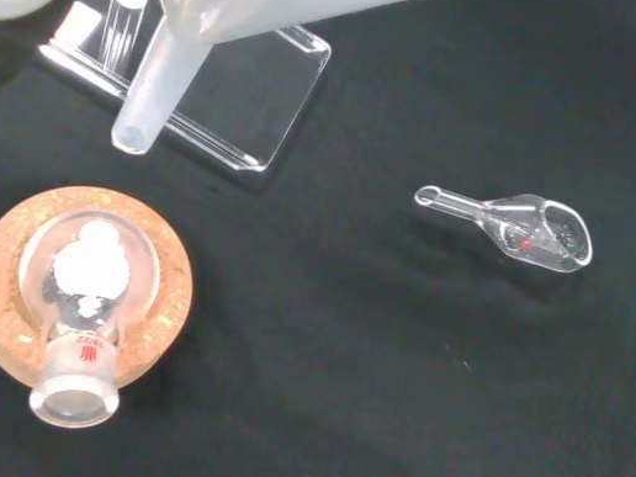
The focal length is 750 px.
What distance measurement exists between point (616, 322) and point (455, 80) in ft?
0.543

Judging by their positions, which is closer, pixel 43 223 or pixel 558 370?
pixel 43 223

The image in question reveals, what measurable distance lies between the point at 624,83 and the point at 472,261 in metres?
0.205

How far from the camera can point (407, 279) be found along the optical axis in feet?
1.235

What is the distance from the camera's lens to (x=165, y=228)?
0.304m

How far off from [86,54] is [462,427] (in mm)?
248

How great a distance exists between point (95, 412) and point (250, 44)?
0.745 feet

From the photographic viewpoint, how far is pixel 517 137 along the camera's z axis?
1.472 ft

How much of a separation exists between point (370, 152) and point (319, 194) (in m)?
0.043

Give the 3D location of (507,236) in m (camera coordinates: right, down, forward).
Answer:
(0.101, -0.001, 0.403)

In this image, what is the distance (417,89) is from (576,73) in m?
0.130

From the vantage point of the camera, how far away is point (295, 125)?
1.267 ft

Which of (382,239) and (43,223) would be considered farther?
(382,239)

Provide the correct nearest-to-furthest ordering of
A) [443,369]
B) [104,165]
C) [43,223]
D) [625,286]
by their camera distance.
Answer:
[43,223], [104,165], [443,369], [625,286]

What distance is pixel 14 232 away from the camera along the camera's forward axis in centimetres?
27.9

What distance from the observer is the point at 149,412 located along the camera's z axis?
30.1 cm

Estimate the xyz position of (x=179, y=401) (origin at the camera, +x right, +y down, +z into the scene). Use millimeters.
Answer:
(-57, 67, 307)

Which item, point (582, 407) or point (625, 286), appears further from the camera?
point (625, 286)

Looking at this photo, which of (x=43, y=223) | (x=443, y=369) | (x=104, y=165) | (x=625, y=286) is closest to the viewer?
(x=43, y=223)

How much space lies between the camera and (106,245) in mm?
274

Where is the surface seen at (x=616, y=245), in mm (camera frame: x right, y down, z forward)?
(175, 4, 446)

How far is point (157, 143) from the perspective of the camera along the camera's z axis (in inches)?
13.78

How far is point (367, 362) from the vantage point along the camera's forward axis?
34.9cm
